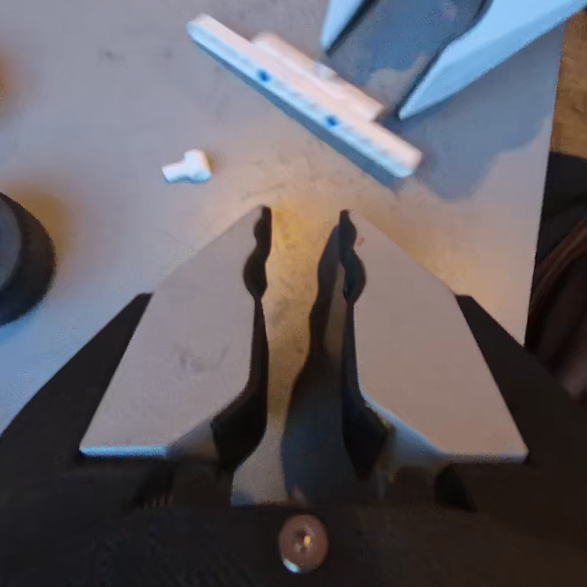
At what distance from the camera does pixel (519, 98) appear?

About 177 millimeters.

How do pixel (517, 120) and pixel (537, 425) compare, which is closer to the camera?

Pixel (537, 425).

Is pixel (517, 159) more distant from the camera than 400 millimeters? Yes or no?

No.

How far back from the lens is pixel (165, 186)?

About 151 millimeters.

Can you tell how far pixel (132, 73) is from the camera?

About 155 millimeters.

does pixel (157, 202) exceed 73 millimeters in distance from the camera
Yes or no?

Yes.

